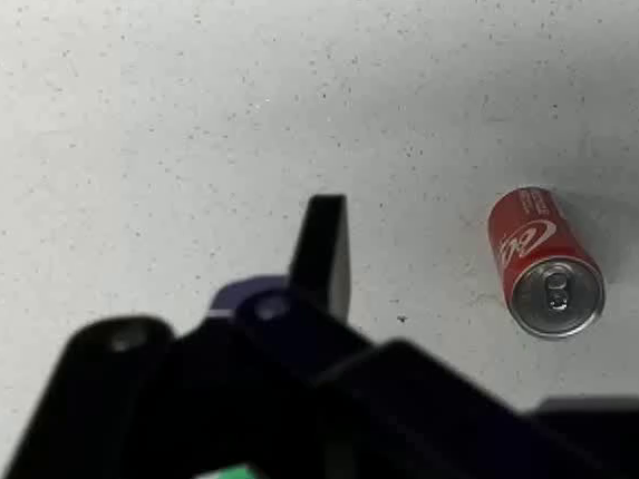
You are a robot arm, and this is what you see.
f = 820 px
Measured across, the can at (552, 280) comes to 49 mm.
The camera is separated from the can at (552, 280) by 447 mm.
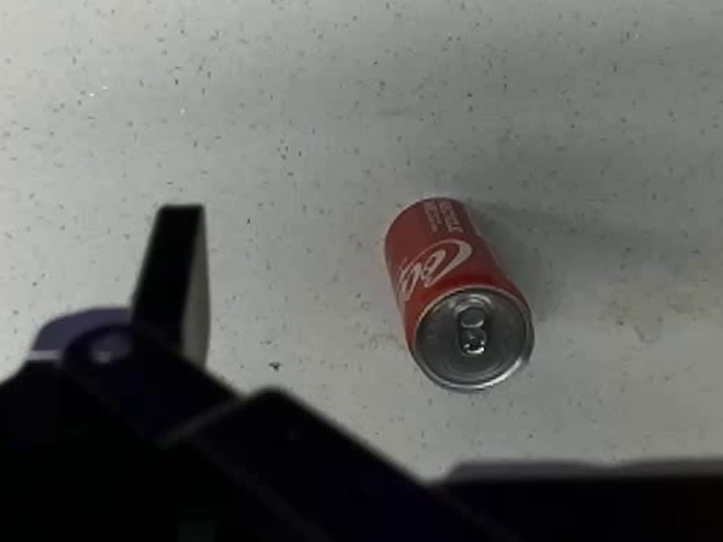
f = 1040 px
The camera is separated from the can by 445 mm.
